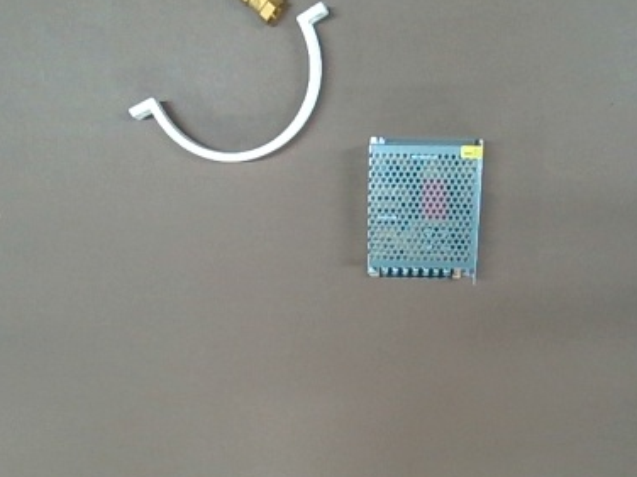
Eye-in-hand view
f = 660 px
1. Work out how far the spot at pixel x=33, y=300 is from the camera's viewpoint.
67.4 cm.
2. Looking at this photo, what's the depth of the spot at pixel x=434, y=285?
62.9 cm.
3. Is the spot at pixel x=88, y=92 out past 100 cm from the camera?
Nope.
4. What's the length of the vector from the spot at pixel x=504, y=406 to the spot at pixel x=434, y=285?
14.6 cm.
